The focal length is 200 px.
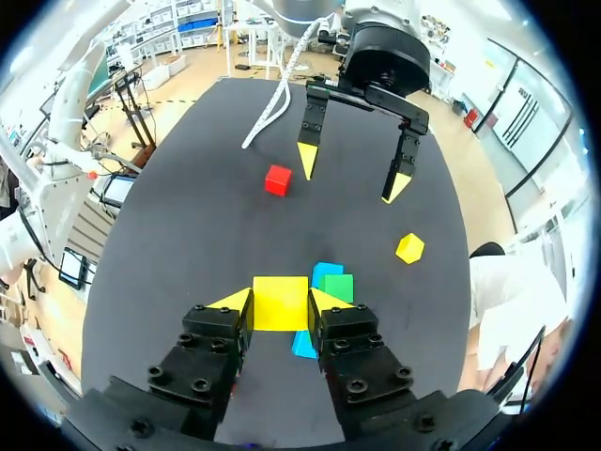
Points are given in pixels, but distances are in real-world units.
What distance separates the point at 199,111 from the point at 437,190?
56.8 centimetres

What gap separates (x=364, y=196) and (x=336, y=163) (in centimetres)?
7.8

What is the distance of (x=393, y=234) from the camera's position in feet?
0.94

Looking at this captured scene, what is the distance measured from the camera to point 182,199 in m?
0.28

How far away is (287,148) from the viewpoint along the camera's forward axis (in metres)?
0.34

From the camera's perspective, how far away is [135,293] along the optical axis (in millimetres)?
204

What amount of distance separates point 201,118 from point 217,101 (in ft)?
0.26

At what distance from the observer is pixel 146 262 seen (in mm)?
227

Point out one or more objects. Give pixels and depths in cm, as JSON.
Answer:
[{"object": "yellow cube", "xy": [280, 303], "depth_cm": 10.8}]

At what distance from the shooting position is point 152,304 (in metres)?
0.20

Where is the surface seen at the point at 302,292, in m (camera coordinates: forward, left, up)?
(0.110, -0.009, -0.043)

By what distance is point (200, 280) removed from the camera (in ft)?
0.75

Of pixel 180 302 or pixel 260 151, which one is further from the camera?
pixel 260 151

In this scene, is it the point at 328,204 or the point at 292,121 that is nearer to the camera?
the point at 328,204

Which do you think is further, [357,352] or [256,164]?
[256,164]

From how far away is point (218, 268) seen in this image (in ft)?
0.78

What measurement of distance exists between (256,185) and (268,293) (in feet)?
0.71

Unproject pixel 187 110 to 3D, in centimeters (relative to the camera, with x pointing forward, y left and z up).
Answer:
(38.4, 24.2, 26.1)
